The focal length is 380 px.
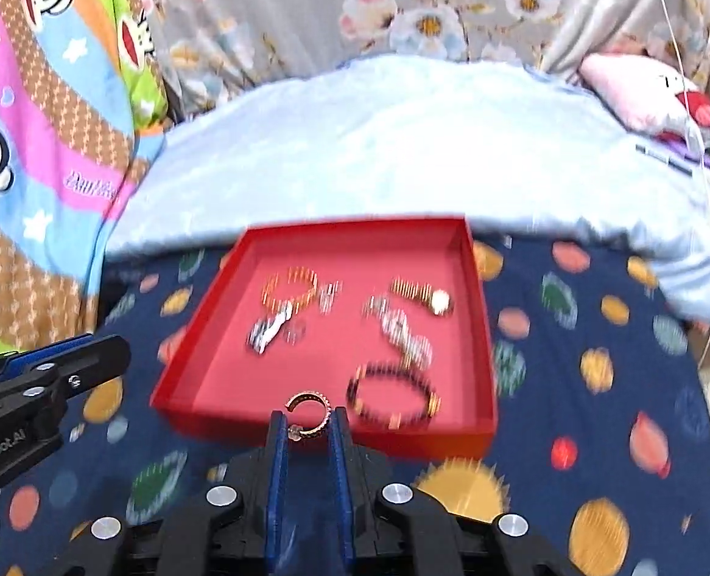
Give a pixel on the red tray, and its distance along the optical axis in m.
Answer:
[198, 360], 0.308 m

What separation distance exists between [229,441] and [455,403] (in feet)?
0.573

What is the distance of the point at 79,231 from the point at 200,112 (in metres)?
0.799

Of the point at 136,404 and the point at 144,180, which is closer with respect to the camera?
the point at 136,404

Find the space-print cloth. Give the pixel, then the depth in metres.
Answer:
(599, 383), 0.260 metres

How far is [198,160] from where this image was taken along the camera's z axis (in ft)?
2.175

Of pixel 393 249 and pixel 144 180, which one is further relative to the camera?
pixel 144 180

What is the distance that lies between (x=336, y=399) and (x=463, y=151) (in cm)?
43.8

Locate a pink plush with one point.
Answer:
(660, 98)

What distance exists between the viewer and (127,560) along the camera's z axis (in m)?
0.050

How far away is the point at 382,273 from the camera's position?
0.393 metres

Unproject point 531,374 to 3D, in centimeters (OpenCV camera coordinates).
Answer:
(14.5, 6.6, 27.8)

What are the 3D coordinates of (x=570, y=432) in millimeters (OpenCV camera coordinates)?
(164, 101, 234)

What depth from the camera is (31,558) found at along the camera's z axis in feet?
0.558

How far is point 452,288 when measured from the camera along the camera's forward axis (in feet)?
1.195

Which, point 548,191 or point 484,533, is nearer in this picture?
point 484,533

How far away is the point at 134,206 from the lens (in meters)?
0.560

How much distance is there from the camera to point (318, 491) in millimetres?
228

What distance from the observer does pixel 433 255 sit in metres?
0.405

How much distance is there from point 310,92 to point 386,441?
38.30 inches
